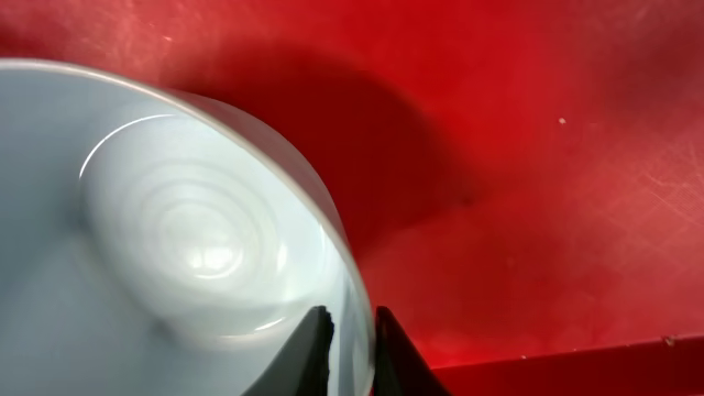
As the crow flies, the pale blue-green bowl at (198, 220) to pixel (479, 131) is 9.6 centimetres.
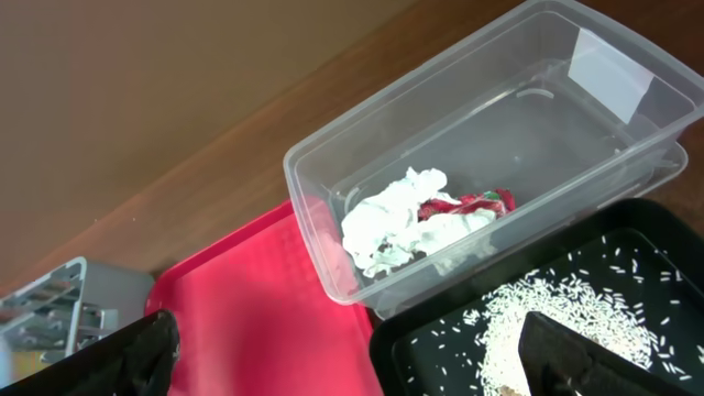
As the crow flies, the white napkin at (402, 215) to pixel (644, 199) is 20.3 centimetres.
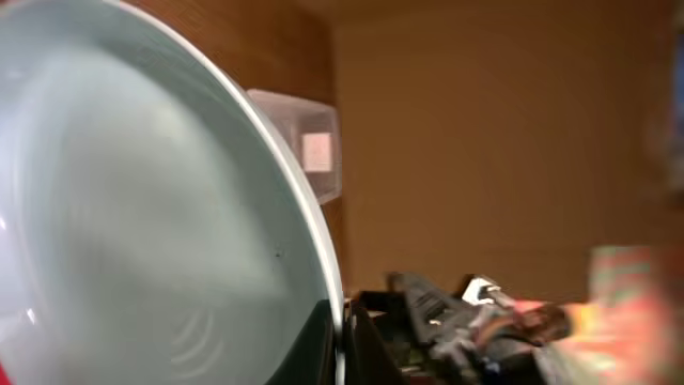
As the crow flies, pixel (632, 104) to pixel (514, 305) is 59.5 centimetres.
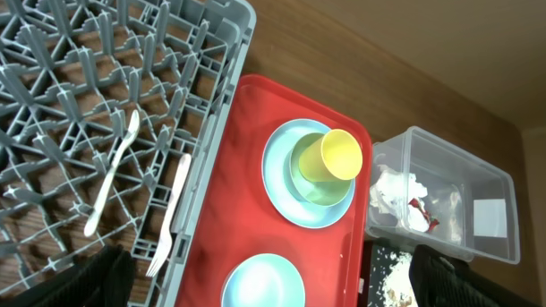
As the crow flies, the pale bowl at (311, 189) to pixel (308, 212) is 3.9 centimetres.
